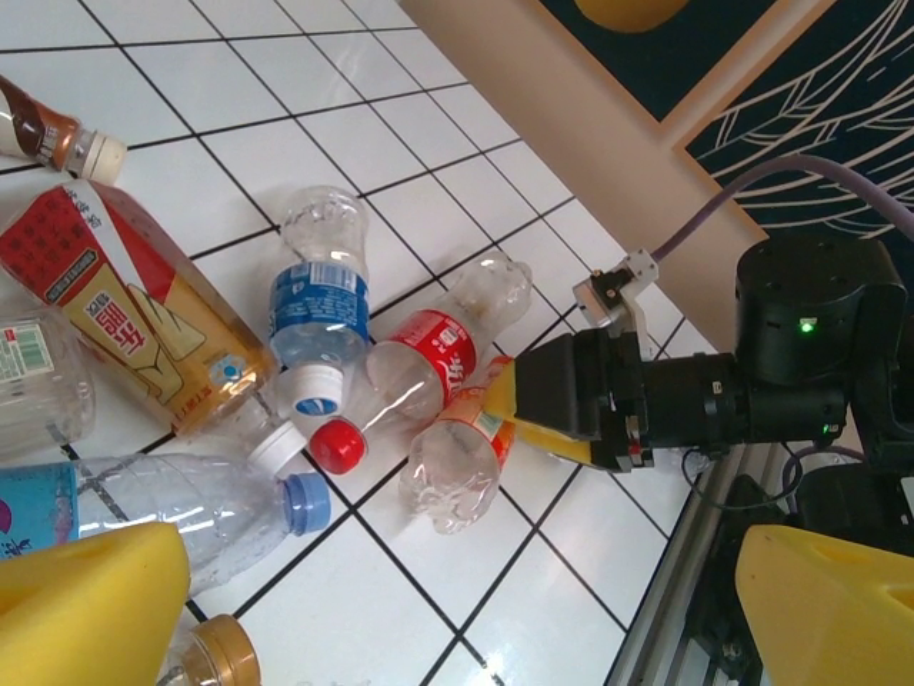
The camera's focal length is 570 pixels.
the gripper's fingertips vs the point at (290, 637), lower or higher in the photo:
higher
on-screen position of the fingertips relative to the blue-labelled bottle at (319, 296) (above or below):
below
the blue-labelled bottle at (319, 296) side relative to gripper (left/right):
left
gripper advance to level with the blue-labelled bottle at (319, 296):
253 millimeters
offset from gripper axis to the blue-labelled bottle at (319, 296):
left: 85 millimeters, down: 54 millimeters
